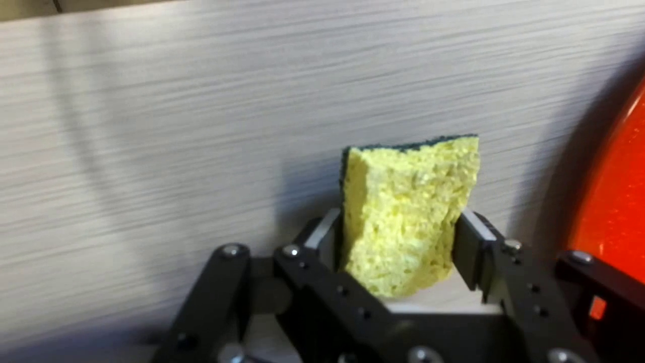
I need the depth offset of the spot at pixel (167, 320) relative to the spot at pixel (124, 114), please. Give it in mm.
About 30 mm further away.
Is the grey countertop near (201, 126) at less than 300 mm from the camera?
Yes.
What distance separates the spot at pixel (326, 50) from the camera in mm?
That's 138 mm.
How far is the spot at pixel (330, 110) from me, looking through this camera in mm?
That's 146 mm.
